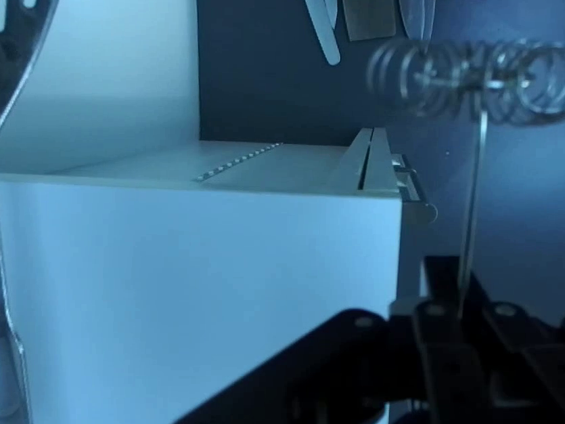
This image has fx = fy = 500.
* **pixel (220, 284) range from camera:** 0.262 metres
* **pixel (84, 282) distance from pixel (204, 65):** 0.644 metres
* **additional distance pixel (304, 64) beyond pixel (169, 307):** 0.560 metres
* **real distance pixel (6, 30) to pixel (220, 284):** 0.140 metres
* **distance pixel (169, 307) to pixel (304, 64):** 0.640 metres
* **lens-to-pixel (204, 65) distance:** 0.852 metres
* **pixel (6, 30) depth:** 0.196 metres
